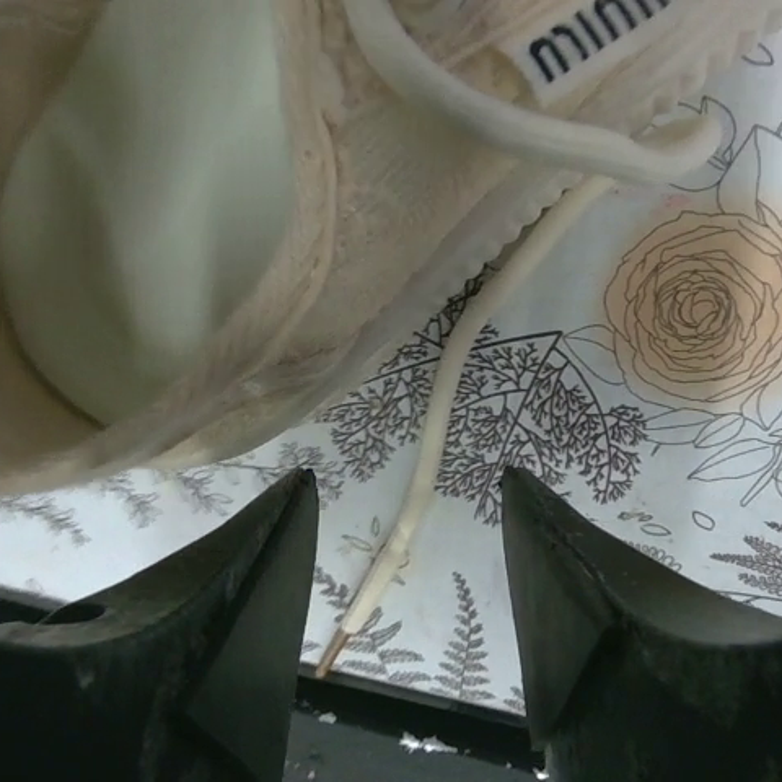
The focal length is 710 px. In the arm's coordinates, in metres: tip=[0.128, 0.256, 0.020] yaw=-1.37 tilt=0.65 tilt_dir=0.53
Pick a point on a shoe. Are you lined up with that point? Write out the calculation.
Shoe: at (178, 194)
Where the gripper would land if it went straight down: (426, 459)
Gap right in the image ≈ -0.031 m
Gap up in the image ≈ 0.059 m
Image right, in the arm's axes = (cos(yaw), sin(yaw)) = (cos(-1.37), sin(-1.37)) = (0.199, -0.980)
Image up, in the arm's axes = (-sin(yaw), cos(yaw)) = (0.980, 0.199)
Move = gap right * image right + gap up * image up = -0.031 * (0.199, -0.980) + 0.059 * (0.980, 0.199) = (0.052, 0.042) m
Target = tip + move = (0.128, 0.256) + (0.052, 0.042) = (0.180, 0.298) m
Length of the move = sqrt(0.052^2 + 0.042^2) = 0.067 m
Lined up (within 0.02 m)? 0.067 >= 0.02, so no
